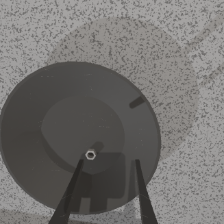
the spot at x=5, y=119 camera distance - 203 millimetres
distance camera to the nut seen at x=89, y=156 - 223 millimetres
dist the spot at x=5, y=119 to the plate seen at x=74, y=125 - 65 millimetres
the spot at x=127, y=94 distance from viewpoint - 191 millimetres
dist the nut seen at x=89, y=156 to the spot at x=69, y=63 - 99 millimetres
deeper object, the spot at x=69, y=63 vs the spot at x=13, y=158 - the spot at x=13, y=158
estimated depth of the plate seen at x=74, y=125 - 218 millimetres
distance from camera to the spot at x=57, y=33 - 197 millimetres
